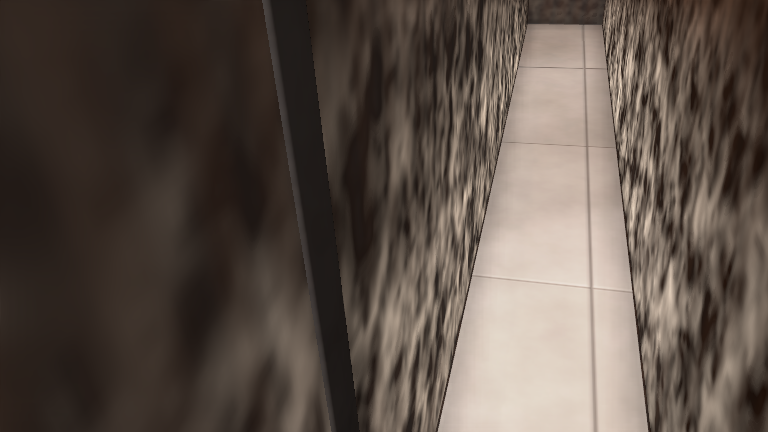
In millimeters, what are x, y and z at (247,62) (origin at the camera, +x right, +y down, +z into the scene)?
(-38, -43, 176)

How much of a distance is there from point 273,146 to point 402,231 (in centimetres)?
20.3

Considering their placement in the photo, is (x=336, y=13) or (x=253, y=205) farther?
(x=336, y=13)

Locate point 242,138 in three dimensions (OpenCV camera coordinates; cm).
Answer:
(-4.0, -2.2, 17.7)

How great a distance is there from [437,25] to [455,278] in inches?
11.83

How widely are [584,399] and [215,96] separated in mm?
579

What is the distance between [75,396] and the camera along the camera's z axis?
0.394 feet

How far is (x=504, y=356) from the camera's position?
696mm

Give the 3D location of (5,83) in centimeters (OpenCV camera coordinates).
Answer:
(-5.9, -2.1, 9.9)

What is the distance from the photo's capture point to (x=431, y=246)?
0.504m

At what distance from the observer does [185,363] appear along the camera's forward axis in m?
0.158

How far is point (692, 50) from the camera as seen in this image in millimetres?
559

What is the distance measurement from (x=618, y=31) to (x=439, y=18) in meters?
0.926

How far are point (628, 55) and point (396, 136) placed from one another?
824 millimetres

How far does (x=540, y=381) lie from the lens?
66.3 cm

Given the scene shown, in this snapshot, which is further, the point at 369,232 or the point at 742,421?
the point at 742,421

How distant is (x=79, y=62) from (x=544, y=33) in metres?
1.691

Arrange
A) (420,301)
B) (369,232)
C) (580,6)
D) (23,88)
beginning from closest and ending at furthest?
1. (23,88)
2. (369,232)
3. (420,301)
4. (580,6)

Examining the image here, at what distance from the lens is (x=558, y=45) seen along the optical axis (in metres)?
1.580

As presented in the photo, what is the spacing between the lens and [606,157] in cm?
106.9

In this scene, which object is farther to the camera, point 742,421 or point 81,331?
point 742,421

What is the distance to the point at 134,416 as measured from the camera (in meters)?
0.139

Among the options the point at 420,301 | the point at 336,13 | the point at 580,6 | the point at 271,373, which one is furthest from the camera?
the point at 580,6
